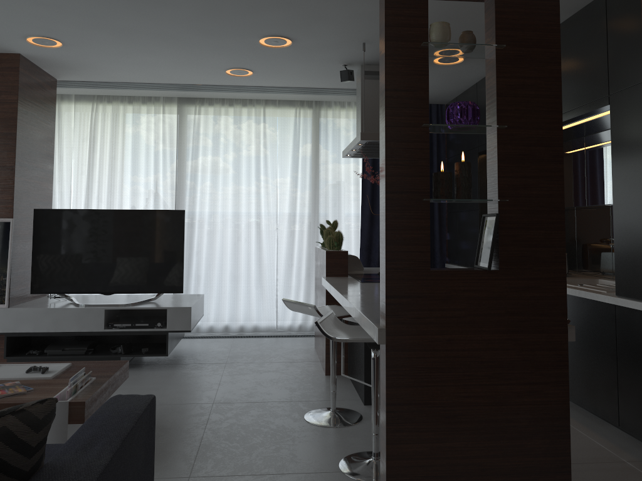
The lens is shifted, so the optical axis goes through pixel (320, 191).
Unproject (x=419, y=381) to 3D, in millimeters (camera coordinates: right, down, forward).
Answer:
(373, 723, 2104)

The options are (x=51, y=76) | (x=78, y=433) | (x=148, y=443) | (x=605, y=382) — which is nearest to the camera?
(x=78, y=433)

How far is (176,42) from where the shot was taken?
4225 mm

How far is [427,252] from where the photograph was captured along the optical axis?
2.14 m

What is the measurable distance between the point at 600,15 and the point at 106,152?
4881 mm

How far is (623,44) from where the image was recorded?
311 centimetres

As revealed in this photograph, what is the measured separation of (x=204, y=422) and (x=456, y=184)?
2.12 metres

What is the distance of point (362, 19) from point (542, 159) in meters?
1.95

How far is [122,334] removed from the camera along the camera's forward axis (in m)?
4.39

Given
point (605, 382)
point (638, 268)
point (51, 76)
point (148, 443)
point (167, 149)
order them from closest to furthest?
point (148, 443)
point (638, 268)
point (605, 382)
point (51, 76)
point (167, 149)

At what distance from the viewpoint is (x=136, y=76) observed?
5.17 metres

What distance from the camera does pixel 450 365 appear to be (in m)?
2.12

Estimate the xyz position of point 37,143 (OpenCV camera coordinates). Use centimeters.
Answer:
(-249, -42, 487)

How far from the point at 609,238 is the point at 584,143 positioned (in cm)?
76

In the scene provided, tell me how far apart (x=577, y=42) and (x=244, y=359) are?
357 cm

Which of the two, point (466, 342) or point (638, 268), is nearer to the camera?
point (466, 342)

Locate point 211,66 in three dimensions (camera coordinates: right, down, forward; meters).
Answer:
(-0.96, -1.09, 4.84)

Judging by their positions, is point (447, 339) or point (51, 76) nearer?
point (447, 339)

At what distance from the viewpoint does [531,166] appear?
2.20m

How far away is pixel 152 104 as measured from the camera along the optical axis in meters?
6.09

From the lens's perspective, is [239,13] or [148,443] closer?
[148,443]

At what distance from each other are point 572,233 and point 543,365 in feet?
9.89

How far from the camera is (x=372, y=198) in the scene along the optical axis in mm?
6133
